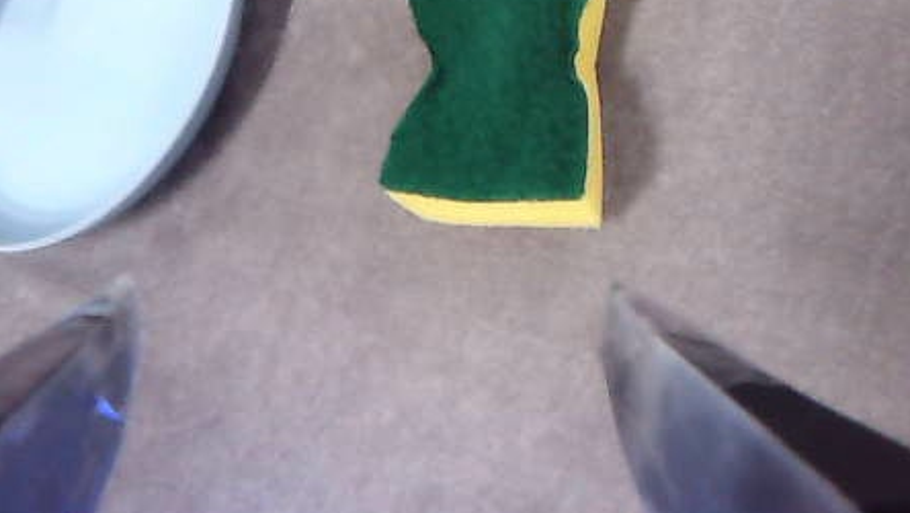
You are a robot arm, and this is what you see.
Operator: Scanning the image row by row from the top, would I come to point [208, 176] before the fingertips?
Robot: Yes.
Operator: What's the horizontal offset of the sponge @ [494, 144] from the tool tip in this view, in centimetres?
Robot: Right: 3.7 cm.
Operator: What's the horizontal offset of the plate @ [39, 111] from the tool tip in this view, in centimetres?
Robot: Left: 14.8 cm.
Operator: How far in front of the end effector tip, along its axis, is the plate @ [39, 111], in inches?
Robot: 10.8 in.
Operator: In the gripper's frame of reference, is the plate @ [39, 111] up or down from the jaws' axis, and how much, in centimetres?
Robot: Down: 7.0 cm.
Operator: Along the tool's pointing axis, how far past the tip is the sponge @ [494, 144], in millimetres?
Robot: 141 mm.
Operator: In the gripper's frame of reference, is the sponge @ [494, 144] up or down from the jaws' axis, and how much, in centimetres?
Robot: Down: 3.1 cm.
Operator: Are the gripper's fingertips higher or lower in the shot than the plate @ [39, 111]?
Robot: Lower.
